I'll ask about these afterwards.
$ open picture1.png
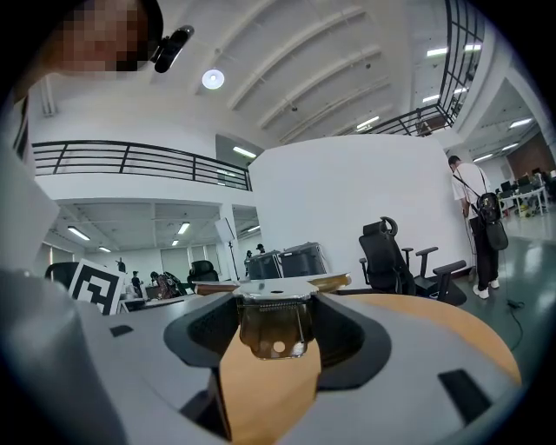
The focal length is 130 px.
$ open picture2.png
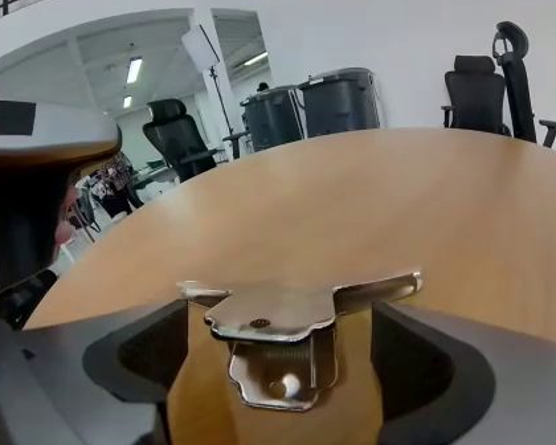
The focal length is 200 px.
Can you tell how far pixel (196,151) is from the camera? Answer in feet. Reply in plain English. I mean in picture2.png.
Relative to the camera, pixel (196,151) sits at a depth of 4.9 feet.
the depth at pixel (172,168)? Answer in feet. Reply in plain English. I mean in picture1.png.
From where the picture was taken, pixel (172,168) is about 7.8 feet away.
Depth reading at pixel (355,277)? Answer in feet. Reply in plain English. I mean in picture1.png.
The z-distance from the camera to pixel (355,277) is 6.5 feet.
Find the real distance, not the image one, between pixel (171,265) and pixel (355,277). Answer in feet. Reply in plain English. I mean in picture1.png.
The distance separating pixel (171,265) and pixel (355,277) is roughly 24.2 feet.
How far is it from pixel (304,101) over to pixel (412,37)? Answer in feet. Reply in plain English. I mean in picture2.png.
Between pixel (304,101) and pixel (412,37), the distance is 4.0 feet.
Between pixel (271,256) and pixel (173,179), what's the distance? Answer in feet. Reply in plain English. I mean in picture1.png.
The 3D distance between pixel (271,256) and pixel (173,179) comes to 8.3 feet.
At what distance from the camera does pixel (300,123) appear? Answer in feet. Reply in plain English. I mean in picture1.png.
Looking through the camera, pixel (300,123) is about 16.8 feet away.
